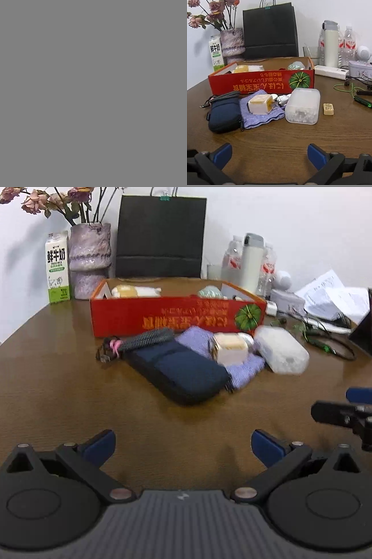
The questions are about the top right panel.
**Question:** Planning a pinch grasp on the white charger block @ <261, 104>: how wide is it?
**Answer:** about 5.5 cm

